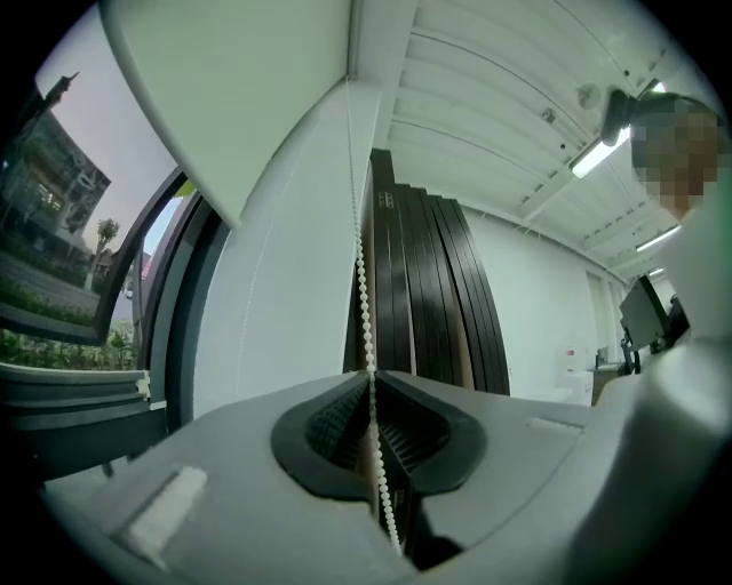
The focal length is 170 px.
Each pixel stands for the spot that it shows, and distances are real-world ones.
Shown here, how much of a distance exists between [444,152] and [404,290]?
1722 mm

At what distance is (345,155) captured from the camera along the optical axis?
346 millimetres

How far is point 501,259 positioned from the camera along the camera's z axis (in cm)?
158.8

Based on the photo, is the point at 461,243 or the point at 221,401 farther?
the point at 461,243

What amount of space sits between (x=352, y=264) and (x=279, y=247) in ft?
0.422

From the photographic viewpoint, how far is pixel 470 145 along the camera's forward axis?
1135mm

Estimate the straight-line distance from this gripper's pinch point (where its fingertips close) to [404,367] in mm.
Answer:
198

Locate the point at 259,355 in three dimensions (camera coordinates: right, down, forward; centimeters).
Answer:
(-16.0, 9.7, 22.1)

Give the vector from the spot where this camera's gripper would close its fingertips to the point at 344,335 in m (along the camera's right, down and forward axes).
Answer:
(-0.041, 0.012, 0.134)

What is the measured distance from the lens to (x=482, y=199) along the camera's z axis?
1608 mm

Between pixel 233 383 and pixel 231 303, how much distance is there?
0.126 metres

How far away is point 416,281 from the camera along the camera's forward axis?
0.455 m

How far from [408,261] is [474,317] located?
245 mm

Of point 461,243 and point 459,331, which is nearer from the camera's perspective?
point 459,331

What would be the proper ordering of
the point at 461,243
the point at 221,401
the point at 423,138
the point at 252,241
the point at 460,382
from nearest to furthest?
the point at 221,401 < the point at 252,241 < the point at 460,382 < the point at 461,243 < the point at 423,138

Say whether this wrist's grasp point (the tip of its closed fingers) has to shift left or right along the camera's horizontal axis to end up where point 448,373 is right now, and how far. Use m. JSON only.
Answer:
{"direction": "right", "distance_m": 0.199}

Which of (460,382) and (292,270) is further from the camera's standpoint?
(460,382)

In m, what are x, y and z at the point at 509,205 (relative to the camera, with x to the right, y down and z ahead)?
(1.729, -1.045, 1.623)

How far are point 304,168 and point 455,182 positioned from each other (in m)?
1.866

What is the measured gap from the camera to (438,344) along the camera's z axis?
41.1 cm

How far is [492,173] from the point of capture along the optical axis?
133.5cm

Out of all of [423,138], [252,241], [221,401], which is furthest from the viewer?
[423,138]

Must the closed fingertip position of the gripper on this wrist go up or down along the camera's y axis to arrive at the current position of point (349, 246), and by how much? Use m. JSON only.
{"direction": "up", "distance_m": 0.127}

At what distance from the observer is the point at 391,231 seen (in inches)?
14.01

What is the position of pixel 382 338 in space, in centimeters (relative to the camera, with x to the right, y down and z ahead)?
(2.6, 8.4, 29.3)

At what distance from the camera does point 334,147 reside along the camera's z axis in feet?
1.161

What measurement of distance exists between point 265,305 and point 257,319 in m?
0.024
